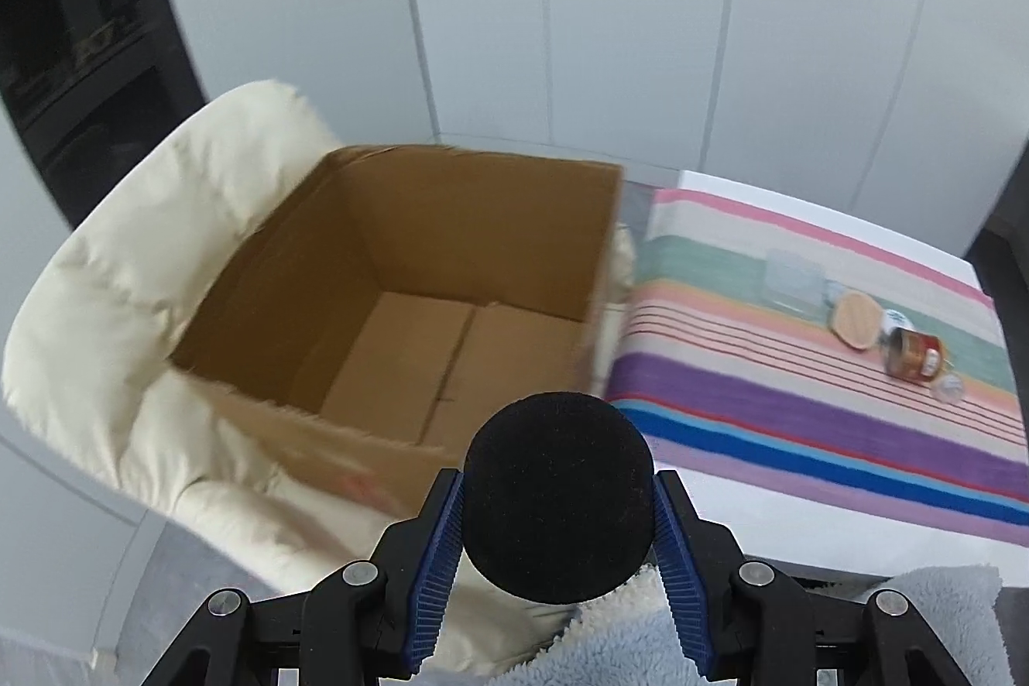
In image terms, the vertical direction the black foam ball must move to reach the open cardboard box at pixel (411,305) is up.
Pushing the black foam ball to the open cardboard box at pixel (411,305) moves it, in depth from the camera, farther
